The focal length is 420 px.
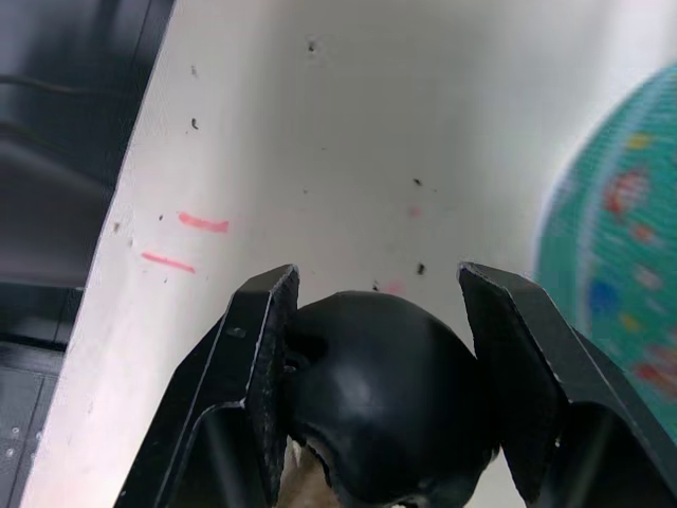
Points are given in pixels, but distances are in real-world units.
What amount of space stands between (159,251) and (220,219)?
0.090 feet

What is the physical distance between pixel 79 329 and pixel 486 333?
0.511ft

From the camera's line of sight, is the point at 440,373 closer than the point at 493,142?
Yes

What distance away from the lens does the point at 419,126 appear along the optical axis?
17.6 centimetres

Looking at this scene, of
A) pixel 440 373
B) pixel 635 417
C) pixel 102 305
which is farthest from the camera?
pixel 102 305

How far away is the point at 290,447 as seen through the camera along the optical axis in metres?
0.083

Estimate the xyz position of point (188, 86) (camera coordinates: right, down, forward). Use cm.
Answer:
(-5.9, -6.6, 16.4)

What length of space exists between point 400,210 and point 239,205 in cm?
6.7

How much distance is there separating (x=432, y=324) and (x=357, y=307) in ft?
0.051

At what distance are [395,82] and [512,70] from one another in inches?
2.10

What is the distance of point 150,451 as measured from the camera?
54 millimetres

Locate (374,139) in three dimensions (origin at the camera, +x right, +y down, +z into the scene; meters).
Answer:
(0.016, -0.047, 0.174)

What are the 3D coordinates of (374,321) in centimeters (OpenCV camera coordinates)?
(0.7, 1.3, 8.0)

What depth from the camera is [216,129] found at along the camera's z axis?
16.6 cm

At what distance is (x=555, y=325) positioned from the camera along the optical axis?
65 mm

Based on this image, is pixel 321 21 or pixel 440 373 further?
pixel 321 21

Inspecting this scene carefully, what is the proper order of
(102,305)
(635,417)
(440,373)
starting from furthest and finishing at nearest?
(102,305) → (440,373) → (635,417)

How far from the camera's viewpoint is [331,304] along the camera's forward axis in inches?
3.35

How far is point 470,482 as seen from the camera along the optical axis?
0.239 feet

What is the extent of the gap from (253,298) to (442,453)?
0.138ft

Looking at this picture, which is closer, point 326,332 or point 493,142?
point 326,332

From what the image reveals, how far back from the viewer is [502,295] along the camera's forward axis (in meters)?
0.073

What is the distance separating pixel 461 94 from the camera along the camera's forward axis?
0.582ft
